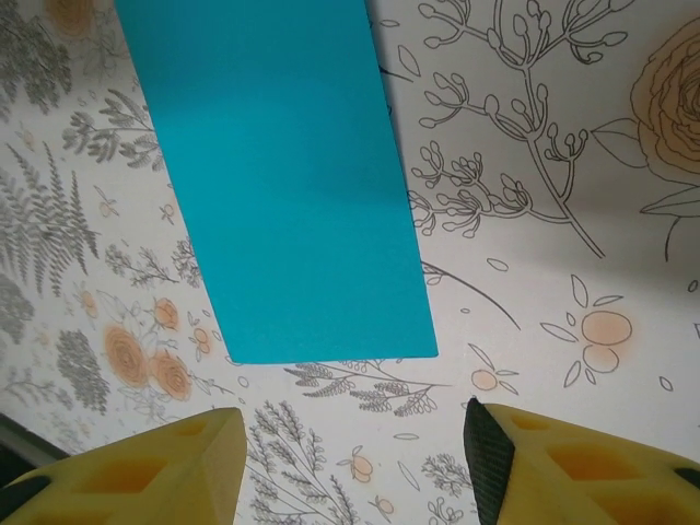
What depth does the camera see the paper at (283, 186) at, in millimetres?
162 mm
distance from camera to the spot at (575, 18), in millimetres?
109 mm
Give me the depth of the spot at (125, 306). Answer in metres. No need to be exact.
0.24 m
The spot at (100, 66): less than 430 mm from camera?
yes
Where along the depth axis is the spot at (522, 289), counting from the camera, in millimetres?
133 mm
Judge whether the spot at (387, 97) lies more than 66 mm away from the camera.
yes
